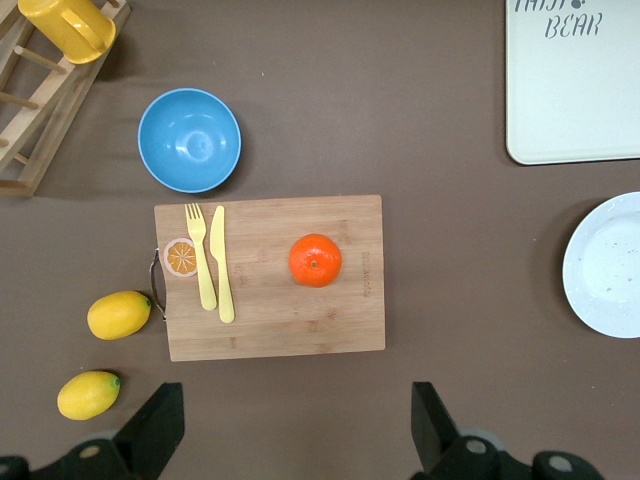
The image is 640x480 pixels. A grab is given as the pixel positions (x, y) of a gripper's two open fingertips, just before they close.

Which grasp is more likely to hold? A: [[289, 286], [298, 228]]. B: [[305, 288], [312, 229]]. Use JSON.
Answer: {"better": "B", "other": "slips"}

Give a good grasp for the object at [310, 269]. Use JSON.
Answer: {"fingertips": [[282, 261], [346, 257]]}

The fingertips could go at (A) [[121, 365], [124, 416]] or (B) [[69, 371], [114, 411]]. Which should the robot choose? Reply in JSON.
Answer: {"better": "B", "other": "slips"}

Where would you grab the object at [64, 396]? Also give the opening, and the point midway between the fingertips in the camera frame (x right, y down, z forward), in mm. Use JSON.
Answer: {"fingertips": [[70, 371], [113, 412]], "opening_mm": 88, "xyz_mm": [-345, 221, 574]}

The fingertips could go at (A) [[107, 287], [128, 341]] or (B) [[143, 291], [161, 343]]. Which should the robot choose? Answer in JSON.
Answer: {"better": "A", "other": "slips"}

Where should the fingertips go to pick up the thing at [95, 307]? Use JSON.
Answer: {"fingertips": [[105, 288], [139, 337]]}

